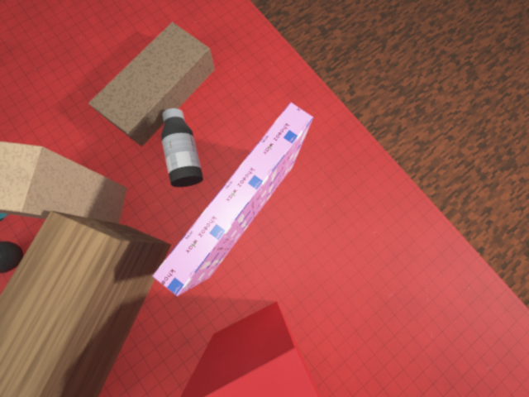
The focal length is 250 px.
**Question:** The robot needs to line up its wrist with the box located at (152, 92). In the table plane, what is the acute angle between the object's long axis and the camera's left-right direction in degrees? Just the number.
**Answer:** 52

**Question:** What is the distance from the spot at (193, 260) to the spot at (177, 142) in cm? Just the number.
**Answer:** 19.8

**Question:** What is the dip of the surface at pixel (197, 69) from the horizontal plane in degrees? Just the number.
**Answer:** 89

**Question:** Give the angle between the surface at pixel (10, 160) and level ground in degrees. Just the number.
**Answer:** 0

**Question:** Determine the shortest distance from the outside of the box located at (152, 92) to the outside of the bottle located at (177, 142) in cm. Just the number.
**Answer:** 0.5

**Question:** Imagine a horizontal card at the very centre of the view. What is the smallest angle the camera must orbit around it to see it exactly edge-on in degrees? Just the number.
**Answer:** 78

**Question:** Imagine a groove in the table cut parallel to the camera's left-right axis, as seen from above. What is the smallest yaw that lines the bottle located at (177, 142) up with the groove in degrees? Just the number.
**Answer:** 75

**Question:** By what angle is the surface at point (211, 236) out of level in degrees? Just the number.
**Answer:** 0

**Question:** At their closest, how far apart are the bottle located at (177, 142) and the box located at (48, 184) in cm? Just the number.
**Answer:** 7.1

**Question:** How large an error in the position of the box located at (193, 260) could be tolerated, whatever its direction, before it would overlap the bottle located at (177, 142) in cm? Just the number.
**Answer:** 6.5

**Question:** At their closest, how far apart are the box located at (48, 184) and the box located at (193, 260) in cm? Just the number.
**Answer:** 12.7

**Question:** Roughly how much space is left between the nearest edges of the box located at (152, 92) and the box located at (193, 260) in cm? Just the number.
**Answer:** 17.9

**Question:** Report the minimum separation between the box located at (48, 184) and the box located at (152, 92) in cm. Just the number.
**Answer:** 6.8

